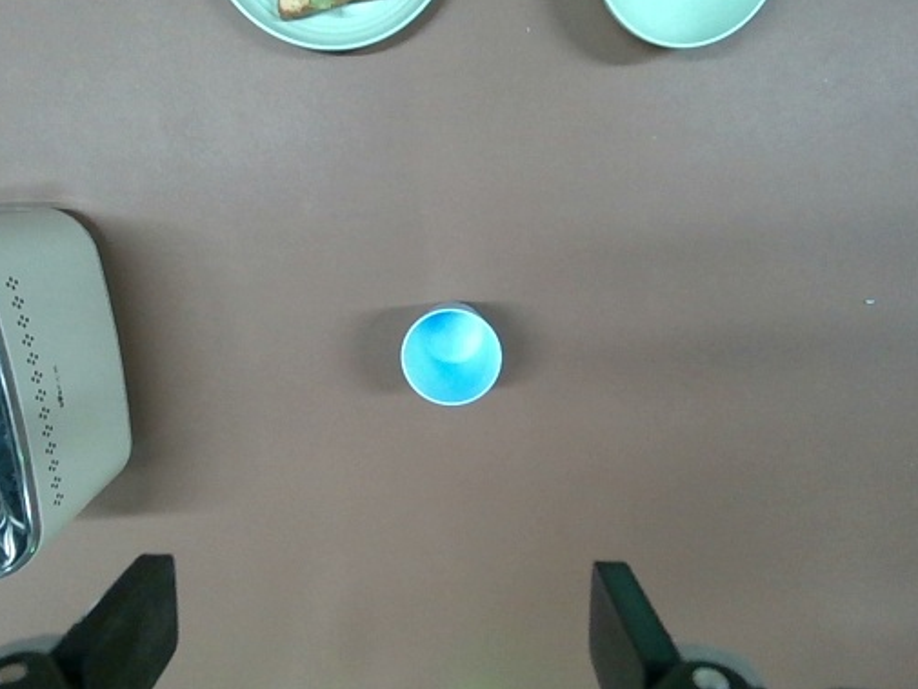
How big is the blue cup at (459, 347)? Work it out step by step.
True size ≈ 8.7 cm
Edges: (416, 391), (486, 321)
Apparent size = sqrt((486 - 416)^2 + (391 - 321)^2) = 99 px
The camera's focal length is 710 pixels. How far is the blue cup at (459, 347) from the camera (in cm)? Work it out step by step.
Distance = focal length * true size / apparent size = 710 * 8.7 / 99 = 62.4 cm
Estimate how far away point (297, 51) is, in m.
0.571
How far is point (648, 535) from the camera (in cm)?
66.8
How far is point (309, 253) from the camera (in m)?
0.610
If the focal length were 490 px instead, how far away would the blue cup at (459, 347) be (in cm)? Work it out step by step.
Distance = focal length * true size / apparent size = 490 * 8.7 / 99 = 43.1 cm
